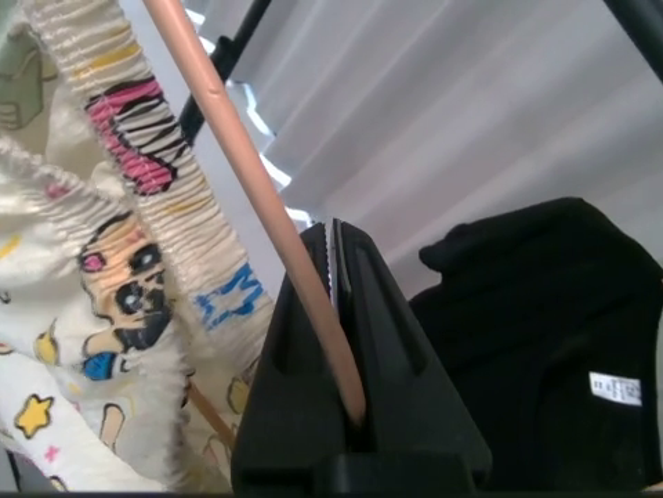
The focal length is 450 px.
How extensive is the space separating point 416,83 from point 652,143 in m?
0.549

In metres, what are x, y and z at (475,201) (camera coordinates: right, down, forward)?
(0.353, -0.118, 1.142)

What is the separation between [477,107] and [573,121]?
0.739ft

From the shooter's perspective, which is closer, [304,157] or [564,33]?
[564,33]

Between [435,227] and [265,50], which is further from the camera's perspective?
[265,50]

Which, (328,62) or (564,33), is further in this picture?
(328,62)

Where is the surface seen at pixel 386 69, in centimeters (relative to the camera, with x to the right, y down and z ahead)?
(14.1, -47.2, 119.4)

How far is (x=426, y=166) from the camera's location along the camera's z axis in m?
1.234

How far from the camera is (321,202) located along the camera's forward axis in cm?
156.3

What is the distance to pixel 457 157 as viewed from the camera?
45.50 inches

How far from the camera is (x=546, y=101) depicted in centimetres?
96.5

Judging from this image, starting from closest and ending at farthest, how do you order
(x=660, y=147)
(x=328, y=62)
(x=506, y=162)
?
(x=660, y=147), (x=506, y=162), (x=328, y=62)

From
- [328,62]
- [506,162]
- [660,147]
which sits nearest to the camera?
[660,147]

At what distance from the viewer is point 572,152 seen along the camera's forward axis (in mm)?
945

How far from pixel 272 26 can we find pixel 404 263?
910mm

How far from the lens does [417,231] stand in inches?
50.83

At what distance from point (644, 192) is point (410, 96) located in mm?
587

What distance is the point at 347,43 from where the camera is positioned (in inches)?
50.69

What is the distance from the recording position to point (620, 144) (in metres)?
0.870

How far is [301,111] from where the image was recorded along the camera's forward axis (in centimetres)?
147.2

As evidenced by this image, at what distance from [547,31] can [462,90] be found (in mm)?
220

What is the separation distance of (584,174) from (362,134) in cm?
60.7

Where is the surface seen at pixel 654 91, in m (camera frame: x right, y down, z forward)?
(0.546, -0.267, 0.804)
